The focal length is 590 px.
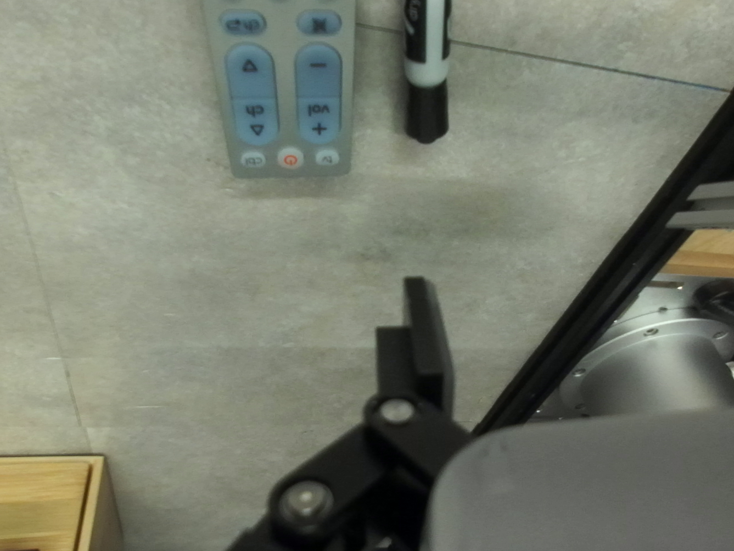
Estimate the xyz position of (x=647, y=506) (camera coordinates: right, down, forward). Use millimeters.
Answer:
(33, 27, 68)

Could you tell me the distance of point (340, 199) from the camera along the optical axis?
276 millimetres

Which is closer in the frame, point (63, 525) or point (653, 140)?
point (653, 140)

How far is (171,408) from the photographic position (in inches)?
15.87

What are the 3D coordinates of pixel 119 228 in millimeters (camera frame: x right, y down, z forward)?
(-113, -21, 276)

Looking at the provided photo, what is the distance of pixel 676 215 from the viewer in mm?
285

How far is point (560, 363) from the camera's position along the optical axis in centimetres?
40.4

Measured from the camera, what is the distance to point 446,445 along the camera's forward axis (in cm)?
9.7

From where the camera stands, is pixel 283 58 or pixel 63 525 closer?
pixel 283 58

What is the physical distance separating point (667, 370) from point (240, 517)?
16.04 inches

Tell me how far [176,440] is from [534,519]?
0.41 metres

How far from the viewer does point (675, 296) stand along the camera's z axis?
36.9 cm

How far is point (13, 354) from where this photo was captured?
1.113ft

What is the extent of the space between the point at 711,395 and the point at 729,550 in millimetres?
347

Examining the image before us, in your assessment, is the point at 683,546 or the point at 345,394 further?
the point at 345,394

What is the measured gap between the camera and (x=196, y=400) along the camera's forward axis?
39.7cm

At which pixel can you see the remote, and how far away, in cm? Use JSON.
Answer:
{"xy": [290, 108], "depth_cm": 21.2}

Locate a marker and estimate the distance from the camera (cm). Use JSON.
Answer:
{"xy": [426, 70], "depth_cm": 21.2}

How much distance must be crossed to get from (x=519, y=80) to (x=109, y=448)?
1.246ft
